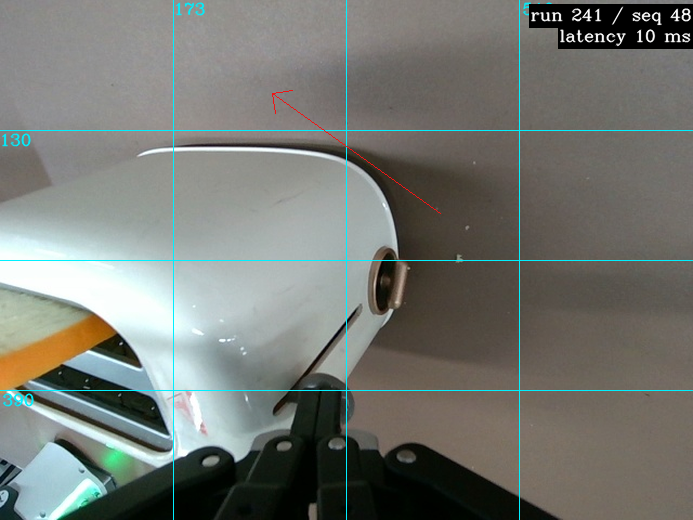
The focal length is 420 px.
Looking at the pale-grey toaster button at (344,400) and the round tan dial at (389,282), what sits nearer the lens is the pale-grey toaster button.
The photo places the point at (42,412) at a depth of 24.5 cm.
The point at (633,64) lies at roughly 18.5 cm from the camera.
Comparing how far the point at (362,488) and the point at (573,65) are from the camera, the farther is the point at (573,65).
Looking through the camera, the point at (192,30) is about 27.2 cm away.
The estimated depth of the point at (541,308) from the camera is 25.5 cm.
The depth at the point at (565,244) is 23.2 cm.
